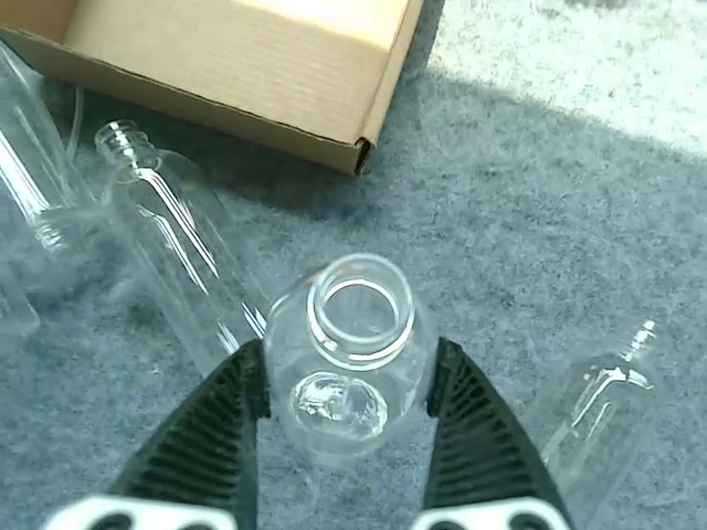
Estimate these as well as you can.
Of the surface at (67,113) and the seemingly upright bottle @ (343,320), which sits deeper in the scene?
The surface at (67,113), it's more distant.
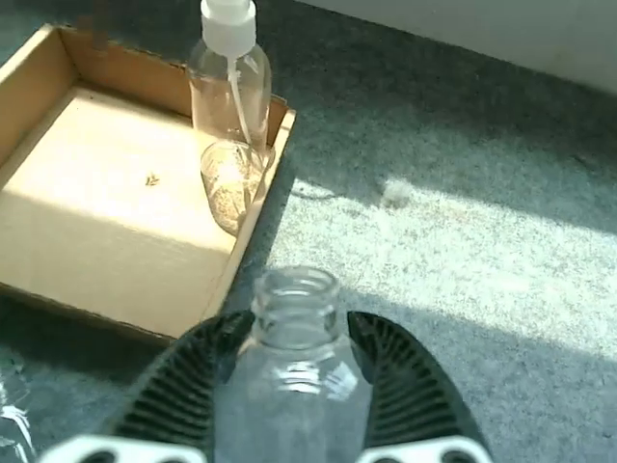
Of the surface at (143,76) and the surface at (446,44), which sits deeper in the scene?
The surface at (446,44), it's more distant.
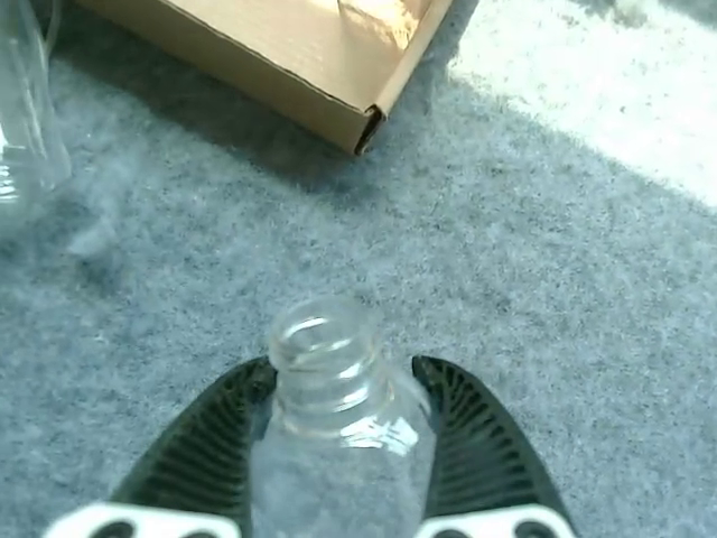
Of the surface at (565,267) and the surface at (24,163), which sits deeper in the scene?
The surface at (565,267), it's more distant.
